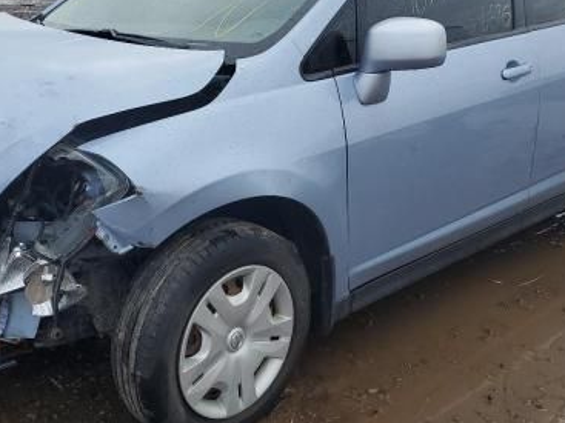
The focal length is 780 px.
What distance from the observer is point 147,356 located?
2.31m

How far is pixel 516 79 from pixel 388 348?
128 cm

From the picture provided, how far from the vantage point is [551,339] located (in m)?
3.46

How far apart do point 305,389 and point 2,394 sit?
3.68 ft

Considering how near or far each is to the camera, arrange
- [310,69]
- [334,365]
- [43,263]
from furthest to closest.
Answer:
[334,365], [310,69], [43,263]

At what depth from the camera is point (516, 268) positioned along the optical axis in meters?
4.16

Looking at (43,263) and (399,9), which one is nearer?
(43,263)

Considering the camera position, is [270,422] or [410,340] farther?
[410,340]

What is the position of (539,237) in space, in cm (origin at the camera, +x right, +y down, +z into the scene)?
(147, 15, 460)

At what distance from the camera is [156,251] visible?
2379 mm

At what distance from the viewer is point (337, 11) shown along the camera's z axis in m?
2.76

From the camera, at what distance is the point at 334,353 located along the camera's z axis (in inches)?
128

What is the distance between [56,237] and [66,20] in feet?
4.73

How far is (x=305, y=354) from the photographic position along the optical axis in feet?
10.6

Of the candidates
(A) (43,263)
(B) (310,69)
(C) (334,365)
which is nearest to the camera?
(A) (43,263)

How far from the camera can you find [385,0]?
295 cm

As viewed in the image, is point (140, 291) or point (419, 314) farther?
point (419, 314)

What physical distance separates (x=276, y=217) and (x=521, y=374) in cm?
121

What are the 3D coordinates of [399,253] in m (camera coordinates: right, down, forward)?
(0.45, 0.16, 3.10)

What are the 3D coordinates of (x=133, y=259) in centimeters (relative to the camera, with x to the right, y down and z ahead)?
(-47, 15, 247)

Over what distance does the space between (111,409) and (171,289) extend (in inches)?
29.0

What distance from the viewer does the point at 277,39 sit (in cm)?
267

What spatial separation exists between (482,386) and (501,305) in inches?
29.8
